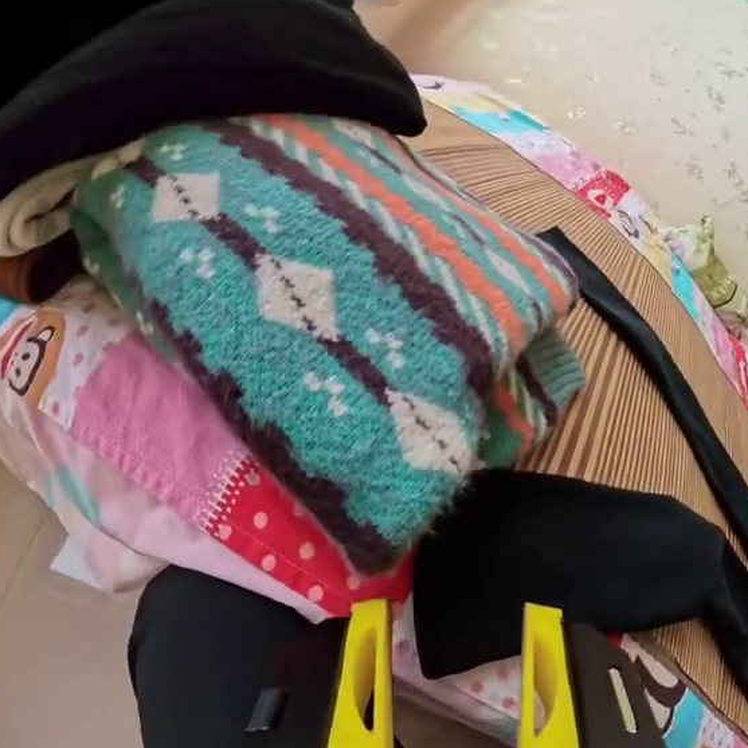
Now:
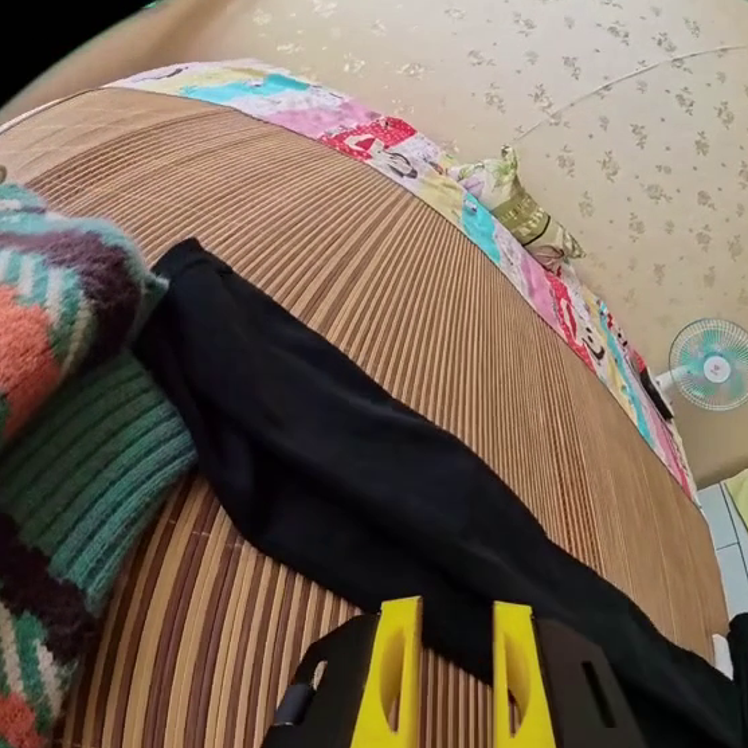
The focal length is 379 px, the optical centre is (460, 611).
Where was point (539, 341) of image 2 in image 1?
[721, 393]
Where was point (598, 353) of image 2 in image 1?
out of view
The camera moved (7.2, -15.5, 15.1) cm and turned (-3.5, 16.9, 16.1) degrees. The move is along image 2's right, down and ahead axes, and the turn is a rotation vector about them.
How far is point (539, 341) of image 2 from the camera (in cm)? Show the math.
In image 1: (721, 393)
Lens distortion: too large to triangulate
Depth by eye ≈ 52.8 cm
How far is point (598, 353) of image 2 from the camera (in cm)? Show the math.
In image 1: out of view, so can't triangulate
Depth by eye ≈ 80.2 cm
